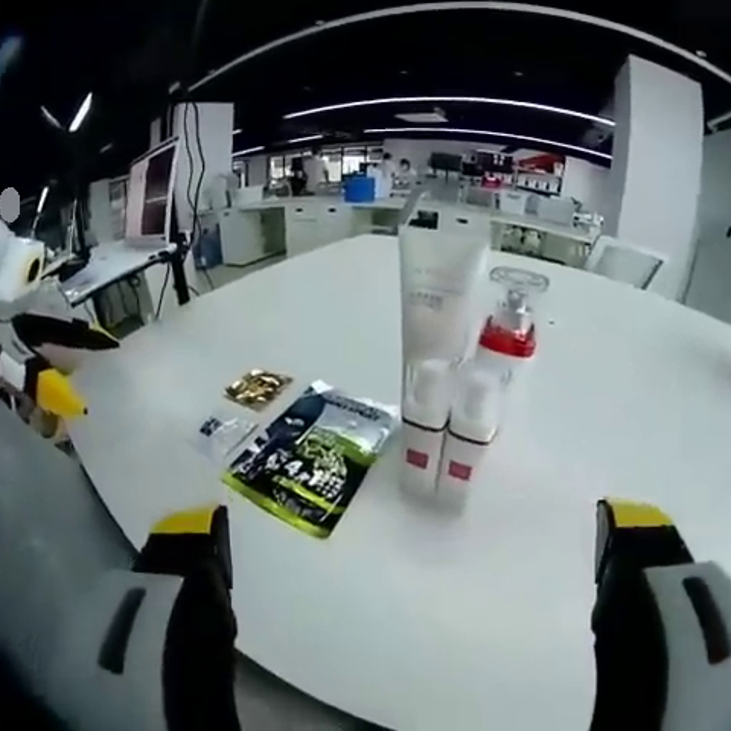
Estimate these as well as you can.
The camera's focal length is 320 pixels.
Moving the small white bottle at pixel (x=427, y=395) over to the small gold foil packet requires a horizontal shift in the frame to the left.
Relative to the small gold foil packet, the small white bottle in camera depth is closer.
